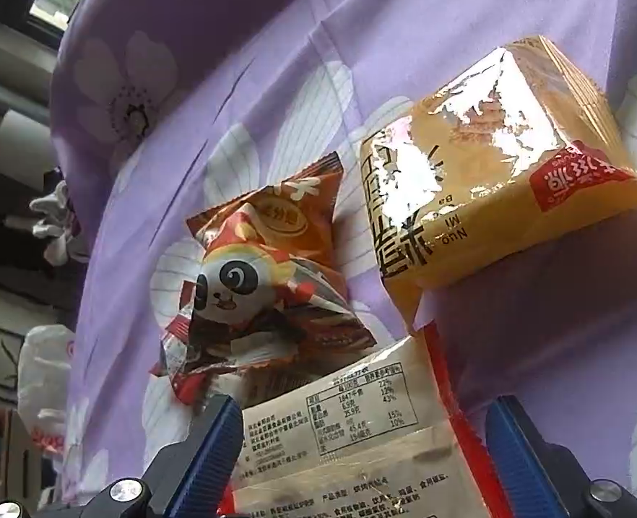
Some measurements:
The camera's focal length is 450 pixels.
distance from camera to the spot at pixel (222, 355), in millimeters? 165 millimeters.
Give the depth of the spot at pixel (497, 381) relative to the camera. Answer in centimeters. 11 centimeters.
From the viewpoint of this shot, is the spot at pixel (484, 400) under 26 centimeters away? Yes.
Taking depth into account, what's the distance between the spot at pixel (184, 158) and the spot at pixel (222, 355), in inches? 10 inches.
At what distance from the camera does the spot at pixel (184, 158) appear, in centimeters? 37 centimeters.
